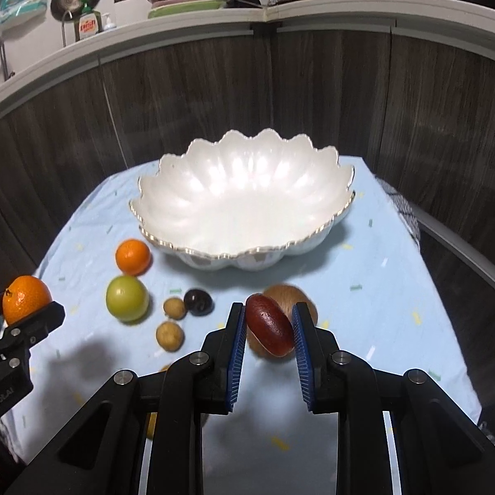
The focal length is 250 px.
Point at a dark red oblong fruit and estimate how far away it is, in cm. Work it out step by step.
Pixel: (268, 323)
Edge pixels: (248, 296), (290, 352)
Apparent size = √((290 − 248)² + (352 − 296)²) = 70 px
Physical size ≈ 3.1 cm
Distance = focal length × physical size ÷ apparent size = 250 × 3.1 ÷ 70 = 11.1 cm
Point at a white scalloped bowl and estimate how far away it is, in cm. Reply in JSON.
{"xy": [243, 202], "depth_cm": 36.2}
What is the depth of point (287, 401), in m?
0.17
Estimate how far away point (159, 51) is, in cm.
42.0
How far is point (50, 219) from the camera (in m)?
0.48
